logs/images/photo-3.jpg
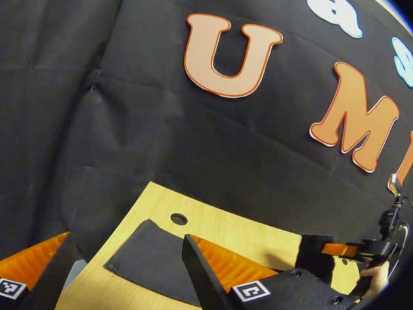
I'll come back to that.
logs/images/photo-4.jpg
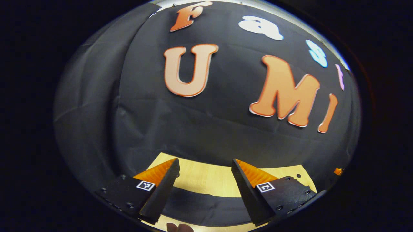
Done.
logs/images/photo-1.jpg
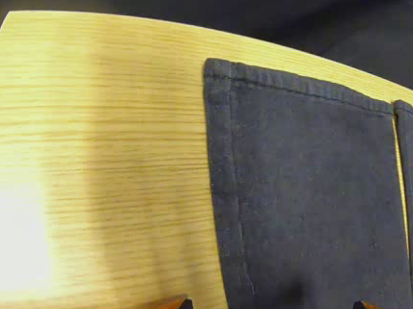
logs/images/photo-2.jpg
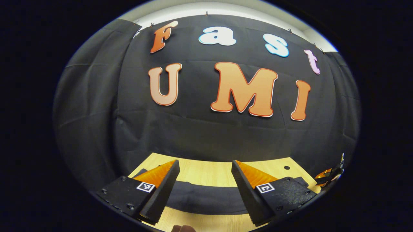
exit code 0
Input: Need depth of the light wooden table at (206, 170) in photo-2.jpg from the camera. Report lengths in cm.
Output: 57.6 centimetres.
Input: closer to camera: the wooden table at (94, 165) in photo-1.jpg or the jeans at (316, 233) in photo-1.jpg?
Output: The wooden table.
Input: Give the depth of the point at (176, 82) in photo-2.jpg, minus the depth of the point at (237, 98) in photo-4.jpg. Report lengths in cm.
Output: 15.7 centimetres.
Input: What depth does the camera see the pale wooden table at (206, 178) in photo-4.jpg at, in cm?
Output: 45.6 centimetres.
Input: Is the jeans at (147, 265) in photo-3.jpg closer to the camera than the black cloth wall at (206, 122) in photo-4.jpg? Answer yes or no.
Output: Yes.
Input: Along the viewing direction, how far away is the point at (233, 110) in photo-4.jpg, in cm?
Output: 44.6 centimetres.
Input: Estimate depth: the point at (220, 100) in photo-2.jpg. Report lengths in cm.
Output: 54.3 centimetres.
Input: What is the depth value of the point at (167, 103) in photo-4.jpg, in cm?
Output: 54.6 centimetres.
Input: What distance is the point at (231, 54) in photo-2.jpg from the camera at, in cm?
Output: 46.3 centimetres.
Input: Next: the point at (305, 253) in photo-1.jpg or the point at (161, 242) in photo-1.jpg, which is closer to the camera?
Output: The point at (161, 242) in photo-1.jpg.
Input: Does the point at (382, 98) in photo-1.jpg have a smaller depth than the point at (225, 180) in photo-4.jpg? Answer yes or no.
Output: Yes.
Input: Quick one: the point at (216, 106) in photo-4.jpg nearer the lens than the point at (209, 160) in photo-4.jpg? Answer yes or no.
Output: Yes.
